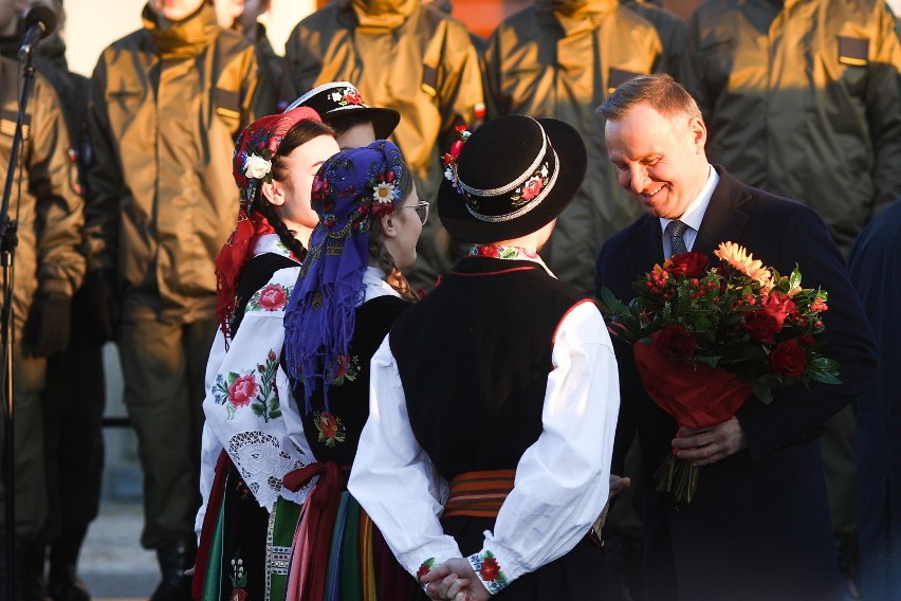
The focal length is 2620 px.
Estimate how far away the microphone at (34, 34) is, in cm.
1059.4
